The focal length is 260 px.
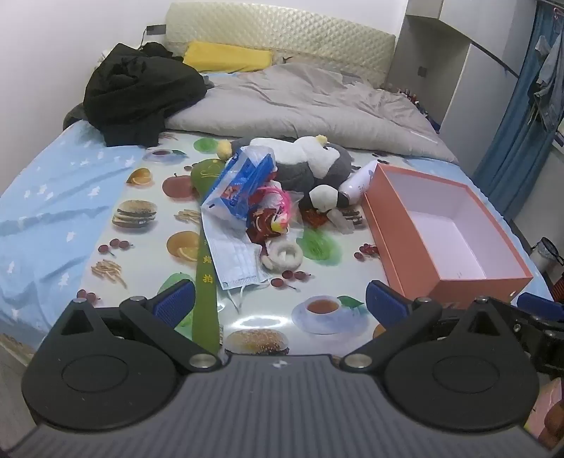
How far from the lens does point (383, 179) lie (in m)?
0.536

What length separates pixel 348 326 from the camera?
0.384 metres

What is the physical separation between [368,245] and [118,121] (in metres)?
0.776

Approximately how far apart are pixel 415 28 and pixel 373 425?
99.61 inches

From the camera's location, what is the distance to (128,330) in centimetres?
7.7

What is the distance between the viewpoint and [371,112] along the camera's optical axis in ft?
3.431

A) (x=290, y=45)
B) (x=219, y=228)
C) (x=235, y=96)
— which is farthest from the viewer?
(x=290, y=45)

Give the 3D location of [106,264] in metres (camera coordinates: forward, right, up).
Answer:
(0.378, -0.300, -0.074)

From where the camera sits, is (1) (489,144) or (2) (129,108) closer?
(2) (129,108)

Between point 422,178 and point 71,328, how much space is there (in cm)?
69.0

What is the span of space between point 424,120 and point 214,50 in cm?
147.8

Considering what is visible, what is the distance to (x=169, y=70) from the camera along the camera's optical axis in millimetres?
748

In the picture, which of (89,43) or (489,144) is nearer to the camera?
(89,43)

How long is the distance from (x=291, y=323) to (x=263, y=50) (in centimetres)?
196.1

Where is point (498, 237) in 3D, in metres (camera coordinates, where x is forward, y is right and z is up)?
(0.468, 0.518, -0.039)

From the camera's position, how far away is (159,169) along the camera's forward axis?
606 mm

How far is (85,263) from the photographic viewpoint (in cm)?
36.7

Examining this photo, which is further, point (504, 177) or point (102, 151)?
point (504, 177)

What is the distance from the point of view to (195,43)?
155.0 centimetres

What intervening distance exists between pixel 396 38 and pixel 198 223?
7.364ft

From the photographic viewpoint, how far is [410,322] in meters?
0.077

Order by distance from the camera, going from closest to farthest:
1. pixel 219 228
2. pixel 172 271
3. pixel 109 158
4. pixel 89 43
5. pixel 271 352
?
1. pixel 271 352
2. pixel 172 271
3. pixel 219 228
4. pixel 109 158
5. pixel 89 43

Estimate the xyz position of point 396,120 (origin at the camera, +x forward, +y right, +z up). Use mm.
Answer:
(1164, 575, 505)
